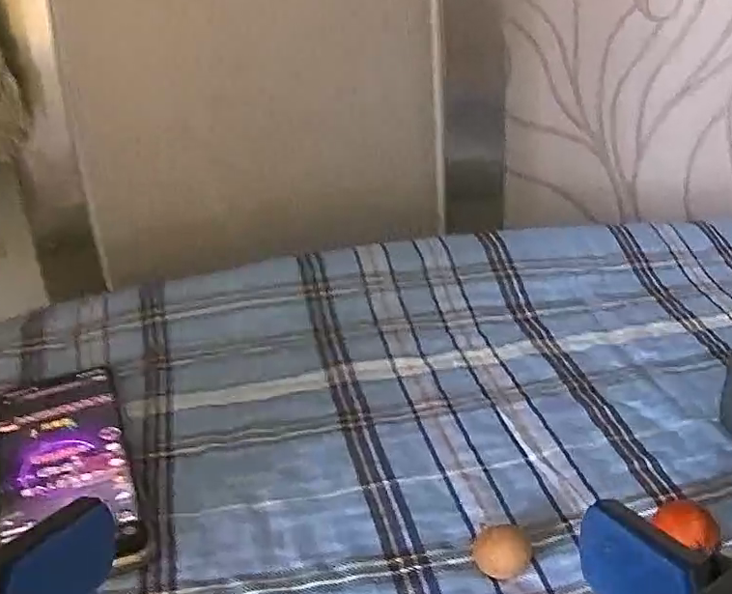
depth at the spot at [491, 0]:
532 millimeters
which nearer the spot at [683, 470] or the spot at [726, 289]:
the spot at [683, 470]
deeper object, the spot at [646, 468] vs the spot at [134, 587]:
the spot at [646, 468]
